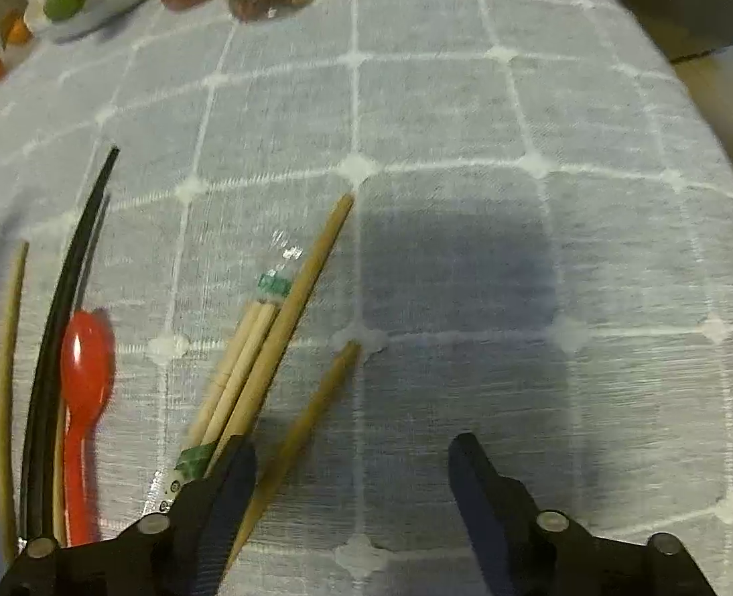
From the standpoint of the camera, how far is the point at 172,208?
162 mm

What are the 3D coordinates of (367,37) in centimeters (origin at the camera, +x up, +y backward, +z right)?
(13.6, -18.5, 0.1)

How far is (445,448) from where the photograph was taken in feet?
0.398

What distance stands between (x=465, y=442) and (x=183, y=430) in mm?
96

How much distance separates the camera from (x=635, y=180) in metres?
0.145

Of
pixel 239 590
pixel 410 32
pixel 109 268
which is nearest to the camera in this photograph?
pixel 239 590

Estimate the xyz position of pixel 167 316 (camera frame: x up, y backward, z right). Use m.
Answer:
(-0.006, -0.146, -0.076)

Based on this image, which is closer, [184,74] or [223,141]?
[223,141]

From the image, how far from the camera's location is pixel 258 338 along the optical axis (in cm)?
13.7

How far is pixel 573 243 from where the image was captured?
139mm

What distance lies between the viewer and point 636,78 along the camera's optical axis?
0.163 metres

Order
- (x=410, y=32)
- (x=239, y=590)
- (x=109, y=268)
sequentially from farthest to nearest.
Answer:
1. (x=410, y=32)
2. (x=109, y=268)
3. (x=239, y=590)

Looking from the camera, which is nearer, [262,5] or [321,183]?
[321,183]

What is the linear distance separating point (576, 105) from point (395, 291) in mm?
127

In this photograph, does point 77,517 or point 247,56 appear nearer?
point 77,517

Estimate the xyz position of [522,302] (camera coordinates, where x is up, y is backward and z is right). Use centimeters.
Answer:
(-0.1, -13.4, 5.3)

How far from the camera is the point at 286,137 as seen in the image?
0.548 feet

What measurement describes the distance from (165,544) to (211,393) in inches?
2.76

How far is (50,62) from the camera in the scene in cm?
23.1

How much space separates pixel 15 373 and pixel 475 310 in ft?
0.690

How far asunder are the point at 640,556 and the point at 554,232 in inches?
4.46

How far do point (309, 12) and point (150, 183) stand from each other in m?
0.135

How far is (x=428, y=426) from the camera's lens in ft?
0.408
